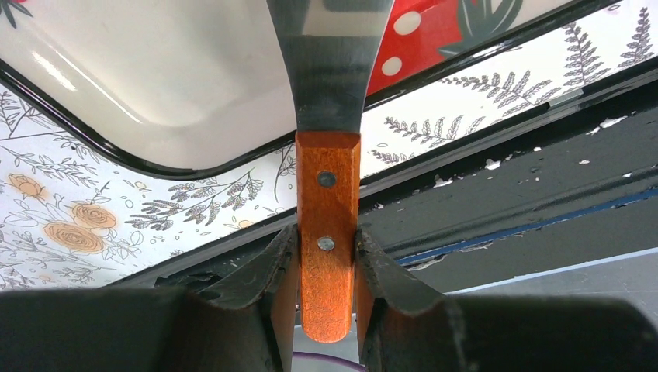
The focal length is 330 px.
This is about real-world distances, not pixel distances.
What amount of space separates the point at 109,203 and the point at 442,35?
21.3 cm

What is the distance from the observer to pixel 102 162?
183 mm

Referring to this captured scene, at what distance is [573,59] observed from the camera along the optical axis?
128mm

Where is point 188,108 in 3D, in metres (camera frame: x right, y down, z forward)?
(-0.064, -0.037, 0.150)

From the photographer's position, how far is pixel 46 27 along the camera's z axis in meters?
0.13

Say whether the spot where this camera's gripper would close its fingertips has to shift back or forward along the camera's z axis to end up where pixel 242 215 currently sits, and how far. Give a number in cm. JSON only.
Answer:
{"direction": "forward", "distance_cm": 6.3}

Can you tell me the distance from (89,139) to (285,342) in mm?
137

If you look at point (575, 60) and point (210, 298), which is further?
point (575, 60)

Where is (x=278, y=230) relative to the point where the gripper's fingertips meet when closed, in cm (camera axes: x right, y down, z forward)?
(-3.2, 0.9, 7.4)

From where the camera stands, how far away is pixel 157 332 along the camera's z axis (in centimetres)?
3.2

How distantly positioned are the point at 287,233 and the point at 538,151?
127mm

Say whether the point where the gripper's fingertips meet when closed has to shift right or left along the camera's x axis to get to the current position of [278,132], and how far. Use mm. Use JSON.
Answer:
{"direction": "left", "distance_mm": 22}

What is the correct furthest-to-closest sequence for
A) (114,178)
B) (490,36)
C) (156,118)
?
(114,178)
(156,118)
(490,36)

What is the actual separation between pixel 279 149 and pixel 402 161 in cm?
6.3

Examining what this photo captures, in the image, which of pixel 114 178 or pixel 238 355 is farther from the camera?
pixel 114 178

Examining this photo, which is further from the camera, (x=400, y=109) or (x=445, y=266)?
(x=445, y=266)

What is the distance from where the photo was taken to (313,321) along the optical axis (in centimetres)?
15.9

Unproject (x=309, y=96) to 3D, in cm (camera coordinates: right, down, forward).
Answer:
(-0.7, -3.0, 10.7)

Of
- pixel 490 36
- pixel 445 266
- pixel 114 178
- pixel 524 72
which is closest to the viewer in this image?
pixel 490 36

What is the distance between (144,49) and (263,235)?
0.436 feet

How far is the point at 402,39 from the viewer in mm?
119

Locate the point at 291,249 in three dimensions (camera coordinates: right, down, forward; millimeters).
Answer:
(-13, 20, 110)

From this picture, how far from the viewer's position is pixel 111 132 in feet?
0.52

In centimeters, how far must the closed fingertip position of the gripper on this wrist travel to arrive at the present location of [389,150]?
5.3

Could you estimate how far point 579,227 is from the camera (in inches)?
7.81

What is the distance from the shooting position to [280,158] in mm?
174

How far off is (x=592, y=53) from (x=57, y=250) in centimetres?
35.6
